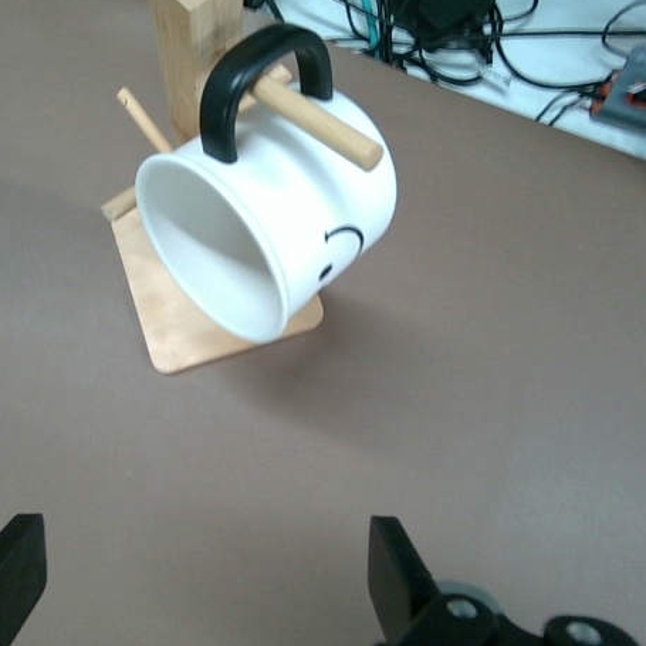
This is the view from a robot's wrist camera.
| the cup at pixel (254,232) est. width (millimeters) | 121 |
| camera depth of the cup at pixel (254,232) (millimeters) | 206 |
